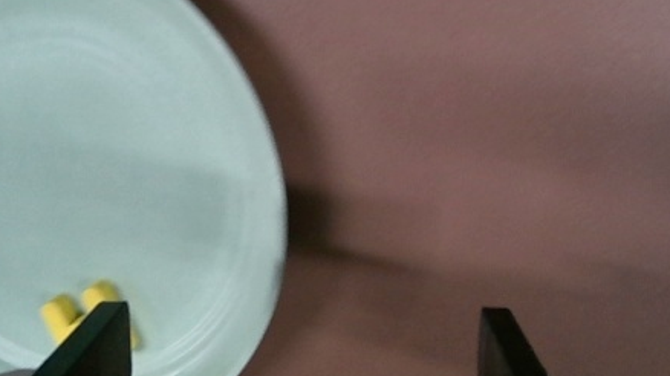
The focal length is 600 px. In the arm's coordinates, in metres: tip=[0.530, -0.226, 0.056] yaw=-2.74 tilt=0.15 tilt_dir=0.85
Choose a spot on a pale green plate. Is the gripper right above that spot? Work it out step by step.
Pale green plate: pixel (57, 129)
Spot straight below the gripper: (338, 250)
Error right in the image ≈ -0.110 m
Error up in the image ≈ 0.047 m
Image right, in the arm's axes = (cos(yaw), sin(yaw)) = (cos(-2.74), sin(-2.74)) = (-0.920, -0.391)
Image up, in the arm's axes = (-sin(yaw), cos(yaw)) = (0.391, -0.920)
Move = error right * image right + error up * image up = -0.110 * (-0.920, -0.391) + 0.047 * (0.391, -0.920) = (0.120, 0.000) m
New position = tip + move = (0.530, -0.226) + (0.120, 0.000) = (0.650, -0.226) m
Distance to move = sqrt(0.120^2 + 0.000^2) = 0.120 m
Lined up (within 0.02 m)? 0.120 >= 0.02, so no
